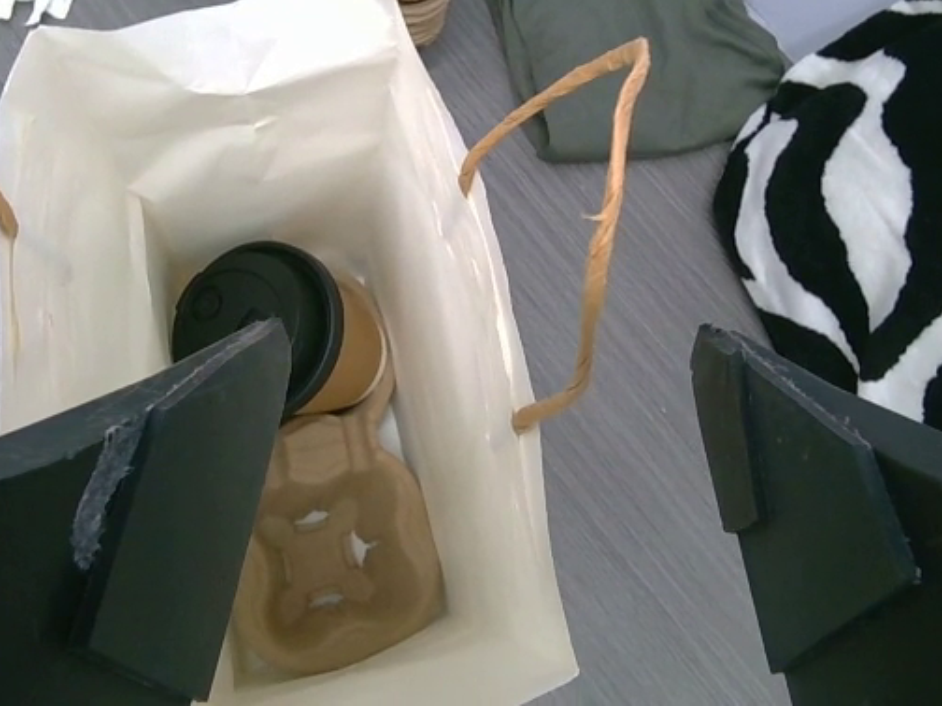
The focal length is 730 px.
<question>Left or right of the gripper: the bag at pixel 172,141?</question>
<answer>Left.</answer>
<question>L/R offset to the twisted paper handle at pixel 516,118 from the tips?</question>
<answer>Right by 0.2 inches.</answer>
<question>Test item: indicate whether the takeout coffee at pixel 260,281 is located left or right of the gripper.</question>
<answer>Left.</answer>
<question>From the camera, how far is the takeout coffee at pixel 260,281?</question>
<answer>Roughly 13.5 inches.</answer>
<question>Advance the TCP 2 inches along its approach direction: would it remain short of the twisted paper handle at pixel 516,118?</question>
<answer>Yes.</answer>
